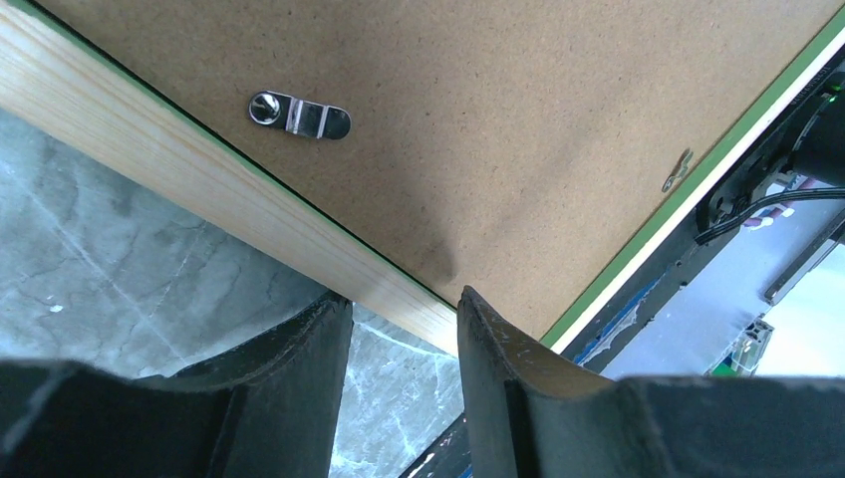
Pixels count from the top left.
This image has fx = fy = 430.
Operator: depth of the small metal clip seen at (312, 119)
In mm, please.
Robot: 99 millimeters.
